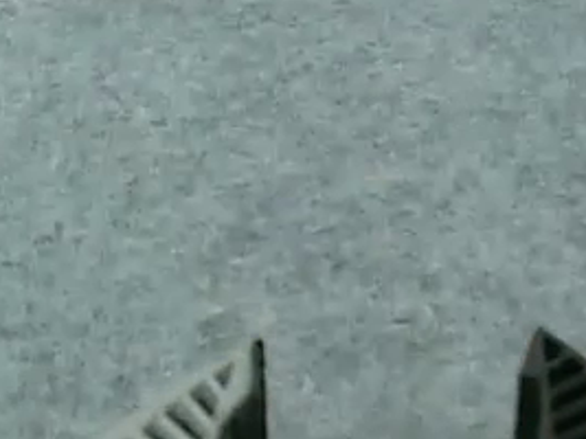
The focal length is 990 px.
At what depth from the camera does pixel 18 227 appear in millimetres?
309

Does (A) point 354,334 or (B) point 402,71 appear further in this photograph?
(B) point 402,71

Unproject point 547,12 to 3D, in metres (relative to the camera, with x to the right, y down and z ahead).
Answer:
(0.089, -0.073, 0.341)

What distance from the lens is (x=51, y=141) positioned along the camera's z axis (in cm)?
33.0

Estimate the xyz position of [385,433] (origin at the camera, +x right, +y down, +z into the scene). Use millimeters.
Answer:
(23, 54, 249)

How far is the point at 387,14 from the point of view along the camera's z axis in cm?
34.9

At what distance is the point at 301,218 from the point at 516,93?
8.4 centimetres

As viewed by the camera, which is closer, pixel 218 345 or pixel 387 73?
pixel 218 345

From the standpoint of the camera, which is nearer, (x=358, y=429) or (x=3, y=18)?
(x=358, y=429)

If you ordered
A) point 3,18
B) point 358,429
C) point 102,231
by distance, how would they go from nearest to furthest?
1. point 358,429
2. point 102,231
3. point 3,18

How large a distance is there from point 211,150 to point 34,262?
0.063m

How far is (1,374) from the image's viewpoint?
0.908 feet

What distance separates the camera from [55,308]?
0.944ft

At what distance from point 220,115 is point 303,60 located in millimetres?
36

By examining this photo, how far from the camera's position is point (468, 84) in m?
0.323

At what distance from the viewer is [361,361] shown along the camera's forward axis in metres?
0.263

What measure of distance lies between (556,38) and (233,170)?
12.0 centimetres

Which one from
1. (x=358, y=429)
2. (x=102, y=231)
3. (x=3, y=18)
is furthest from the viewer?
(x=3, y=18)

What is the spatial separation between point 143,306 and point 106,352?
16 millimetres

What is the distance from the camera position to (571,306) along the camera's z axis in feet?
0.874

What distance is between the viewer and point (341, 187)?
0.301m

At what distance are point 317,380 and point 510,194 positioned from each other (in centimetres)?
8.3

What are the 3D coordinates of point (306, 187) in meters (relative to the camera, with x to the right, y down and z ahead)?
(0.004, -0.010, 0.303)
